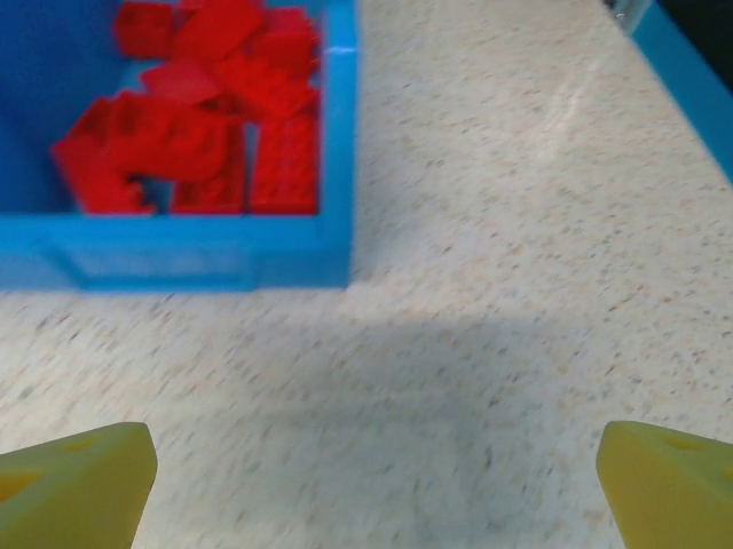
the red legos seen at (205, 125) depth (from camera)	219 millimeters
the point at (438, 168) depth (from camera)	273 millimeters
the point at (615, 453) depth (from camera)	88 millimeters
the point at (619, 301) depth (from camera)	233 millimeters
